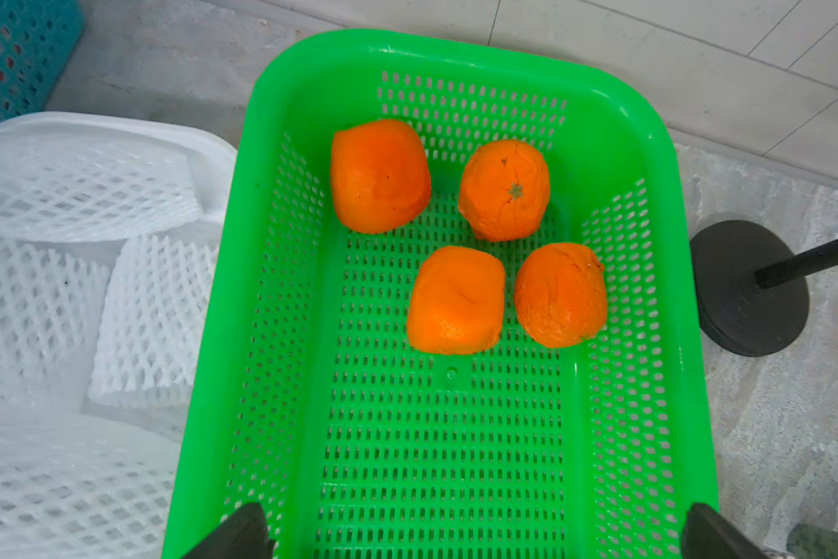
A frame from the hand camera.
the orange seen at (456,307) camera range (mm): 264
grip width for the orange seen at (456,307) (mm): 60
